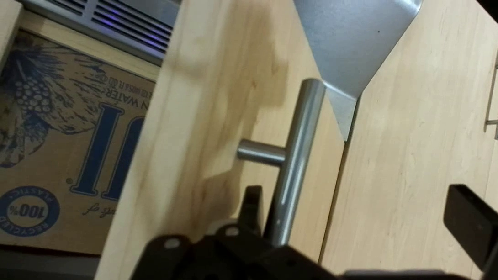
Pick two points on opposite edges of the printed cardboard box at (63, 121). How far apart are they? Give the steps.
Real size ≈ 17.9 cm
Edges: (25, 246), (85, 54)
Size in the image = √((85 − 25)² + (246 − 54)²) = 201 px
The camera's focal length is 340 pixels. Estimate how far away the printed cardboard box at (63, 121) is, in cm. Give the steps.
Distance from the camera = focal length × real size ÷ size in the image = 340 × 17.9 ÷ 201 = 30.3 cm
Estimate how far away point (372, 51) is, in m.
0.400
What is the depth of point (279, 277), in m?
0.086
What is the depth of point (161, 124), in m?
0.132
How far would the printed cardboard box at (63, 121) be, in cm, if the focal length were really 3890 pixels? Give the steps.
Distance from the camera = focal length × real size ÷ size in the image = 3890 × 17.9 ÷ 201 = 346.4 cm
